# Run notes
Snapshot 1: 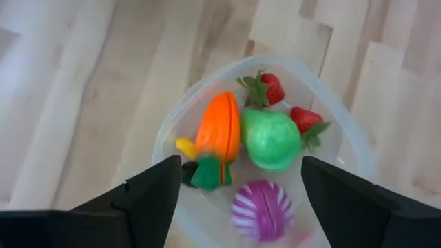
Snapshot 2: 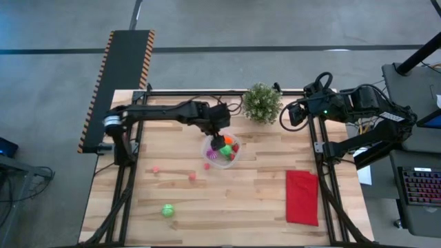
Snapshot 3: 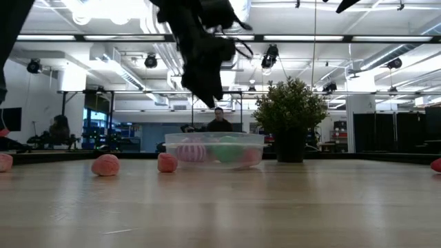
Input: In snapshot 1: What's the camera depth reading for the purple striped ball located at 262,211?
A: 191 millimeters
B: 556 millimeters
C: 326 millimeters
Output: A
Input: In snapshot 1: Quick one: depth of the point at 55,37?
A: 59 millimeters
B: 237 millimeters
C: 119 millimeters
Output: B
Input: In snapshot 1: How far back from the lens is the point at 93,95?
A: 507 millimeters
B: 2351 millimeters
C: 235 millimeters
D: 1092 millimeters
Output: C
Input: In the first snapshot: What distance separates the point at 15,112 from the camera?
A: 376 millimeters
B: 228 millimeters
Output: B
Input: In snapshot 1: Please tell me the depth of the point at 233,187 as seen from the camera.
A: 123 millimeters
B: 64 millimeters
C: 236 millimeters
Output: C
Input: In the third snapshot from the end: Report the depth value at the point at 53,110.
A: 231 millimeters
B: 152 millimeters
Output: A
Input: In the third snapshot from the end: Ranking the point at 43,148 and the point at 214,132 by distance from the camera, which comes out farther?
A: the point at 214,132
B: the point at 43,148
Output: B
